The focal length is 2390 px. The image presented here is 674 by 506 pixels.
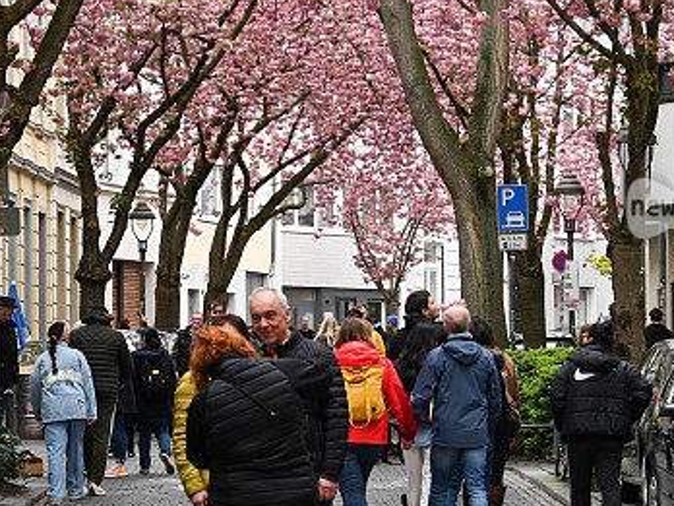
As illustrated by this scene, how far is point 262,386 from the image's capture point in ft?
35.4

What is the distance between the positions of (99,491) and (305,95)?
2105 centimetres

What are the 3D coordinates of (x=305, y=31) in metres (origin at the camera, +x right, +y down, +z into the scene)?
(-0.58, -3.98, 42.93)

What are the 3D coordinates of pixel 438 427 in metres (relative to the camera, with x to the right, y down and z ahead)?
(0.76, 1.30, 17.88)

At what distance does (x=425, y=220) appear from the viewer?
69.8m

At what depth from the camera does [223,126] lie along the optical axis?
43.0 m

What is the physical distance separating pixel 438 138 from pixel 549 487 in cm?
623

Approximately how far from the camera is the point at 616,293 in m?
29.1

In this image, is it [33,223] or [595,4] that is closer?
[595,4]

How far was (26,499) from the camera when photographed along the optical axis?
2400 centimetres

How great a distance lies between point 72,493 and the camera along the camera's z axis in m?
24.3

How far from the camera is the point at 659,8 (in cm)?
2684

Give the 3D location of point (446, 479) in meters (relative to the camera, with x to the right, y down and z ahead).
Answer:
(0.82, 1.69, 17.90)

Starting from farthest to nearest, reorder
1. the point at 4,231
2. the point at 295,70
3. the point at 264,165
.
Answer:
the point at 264,165
the point at 295,70
the point at 4,231

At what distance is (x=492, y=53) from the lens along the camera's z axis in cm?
3026

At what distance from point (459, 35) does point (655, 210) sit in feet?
32.0

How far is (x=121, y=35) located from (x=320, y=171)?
20.6m

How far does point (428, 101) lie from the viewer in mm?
29396

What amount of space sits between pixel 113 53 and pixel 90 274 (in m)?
3.42

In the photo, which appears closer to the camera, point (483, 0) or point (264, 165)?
point (483, 0)

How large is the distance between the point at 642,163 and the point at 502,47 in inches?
136

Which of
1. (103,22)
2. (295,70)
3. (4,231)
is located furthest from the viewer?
(295,70)
